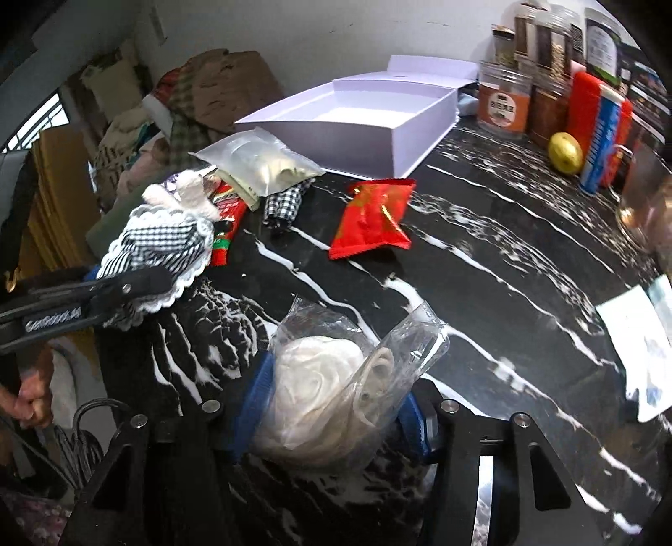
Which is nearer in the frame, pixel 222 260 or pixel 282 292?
pixel 282 292

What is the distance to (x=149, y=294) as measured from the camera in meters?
0.140

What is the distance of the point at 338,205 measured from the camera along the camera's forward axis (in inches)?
8.29

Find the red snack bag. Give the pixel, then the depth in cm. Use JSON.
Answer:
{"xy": [374, 219], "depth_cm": 15.7}

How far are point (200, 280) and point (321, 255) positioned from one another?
3.88 inches

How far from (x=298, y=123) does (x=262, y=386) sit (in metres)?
0.235

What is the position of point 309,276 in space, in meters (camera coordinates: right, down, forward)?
(-0.014, -0.007, 0.170)

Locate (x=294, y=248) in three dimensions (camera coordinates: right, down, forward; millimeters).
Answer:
(-27, -28, 188)

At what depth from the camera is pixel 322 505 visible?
8.9 cm

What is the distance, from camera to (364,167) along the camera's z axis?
21.8 cm

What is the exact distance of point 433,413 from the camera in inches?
2.84

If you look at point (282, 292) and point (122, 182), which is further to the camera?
point (122, 182)

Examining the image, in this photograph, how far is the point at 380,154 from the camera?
0.643 feet

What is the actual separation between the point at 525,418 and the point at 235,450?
0.092 metres

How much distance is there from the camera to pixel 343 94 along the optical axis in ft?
1.189

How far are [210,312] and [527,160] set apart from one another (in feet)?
1.255

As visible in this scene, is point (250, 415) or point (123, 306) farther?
point (123, 306)

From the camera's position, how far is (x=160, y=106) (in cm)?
52.0
